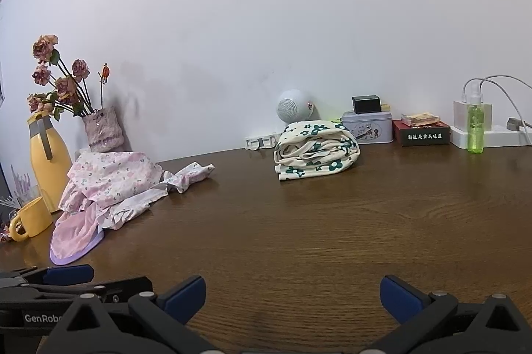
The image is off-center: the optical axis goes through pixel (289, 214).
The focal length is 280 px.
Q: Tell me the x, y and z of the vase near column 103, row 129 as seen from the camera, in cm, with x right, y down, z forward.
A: (-62.2, -26.9, 72.4)
